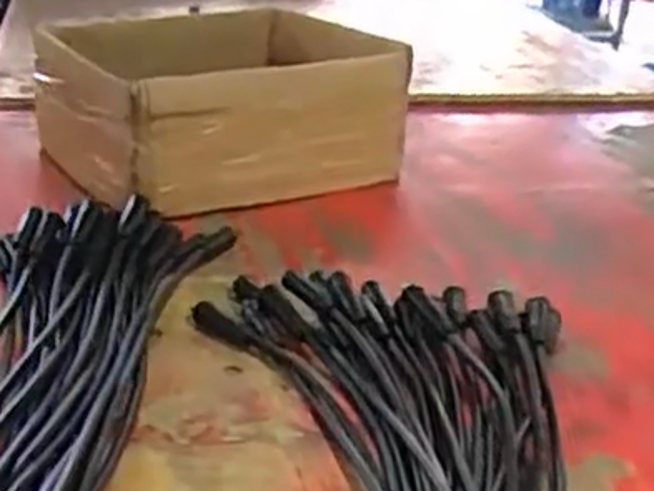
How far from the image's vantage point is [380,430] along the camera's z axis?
0.83 metres

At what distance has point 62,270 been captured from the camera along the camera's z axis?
1.06 meters

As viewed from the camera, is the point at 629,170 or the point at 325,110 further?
the point at 629,170

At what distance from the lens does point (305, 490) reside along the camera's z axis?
0.77m

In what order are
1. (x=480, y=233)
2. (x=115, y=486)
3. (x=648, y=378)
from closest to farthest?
(x=115, y=486) < (x=648, y=378) < (x=480, y=233)

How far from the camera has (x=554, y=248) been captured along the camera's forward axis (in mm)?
1341

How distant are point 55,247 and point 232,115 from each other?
288 millimetres

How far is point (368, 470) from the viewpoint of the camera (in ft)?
2.60

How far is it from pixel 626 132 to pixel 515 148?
10.12 inches

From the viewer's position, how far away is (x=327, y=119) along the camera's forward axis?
4.493 feet

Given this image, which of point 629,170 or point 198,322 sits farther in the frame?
point 629,170

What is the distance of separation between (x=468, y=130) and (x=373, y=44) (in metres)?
0.37

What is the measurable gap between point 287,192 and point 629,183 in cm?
51.5

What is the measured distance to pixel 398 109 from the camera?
4.671 feet

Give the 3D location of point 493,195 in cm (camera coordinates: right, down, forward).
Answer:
(22.7, -6.8, 146.0)

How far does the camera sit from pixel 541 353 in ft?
3.15

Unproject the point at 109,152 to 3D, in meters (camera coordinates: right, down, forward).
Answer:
(-0.261, -0.112, 1.237)

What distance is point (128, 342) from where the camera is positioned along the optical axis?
945 mm

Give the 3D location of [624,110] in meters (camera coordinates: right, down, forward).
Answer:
(0.519, -0.235, 1.887)

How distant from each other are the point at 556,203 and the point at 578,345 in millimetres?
462

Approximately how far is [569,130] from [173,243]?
32.73 inches

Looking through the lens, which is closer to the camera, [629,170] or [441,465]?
[441,465]

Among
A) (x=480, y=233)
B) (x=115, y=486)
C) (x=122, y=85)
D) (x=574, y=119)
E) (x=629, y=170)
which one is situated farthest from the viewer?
(x=574, y=119)
